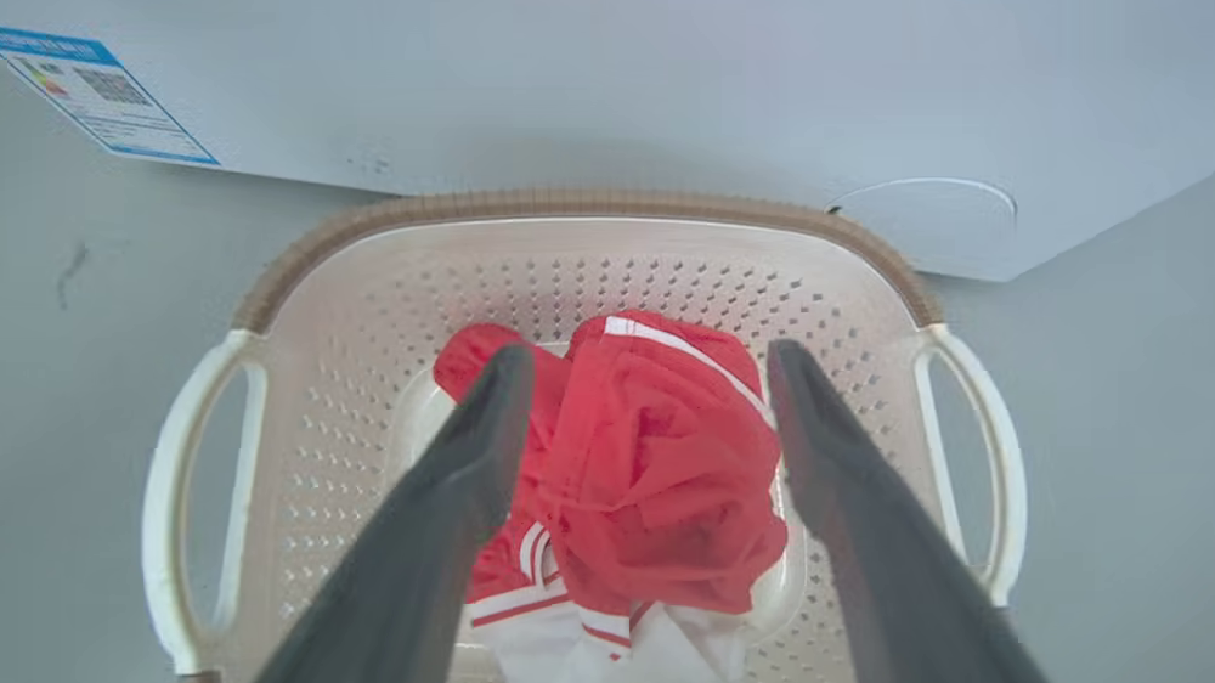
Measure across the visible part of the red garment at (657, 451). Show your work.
Actual span ~ 16.8 cm
Edges: (607, 639), (692, 325)
Span in the image = sqrt((692 - 607)**2 + (639 - 325)**2) = 325 px
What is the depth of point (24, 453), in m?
0.327
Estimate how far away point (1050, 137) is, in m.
0.266
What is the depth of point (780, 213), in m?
0.269
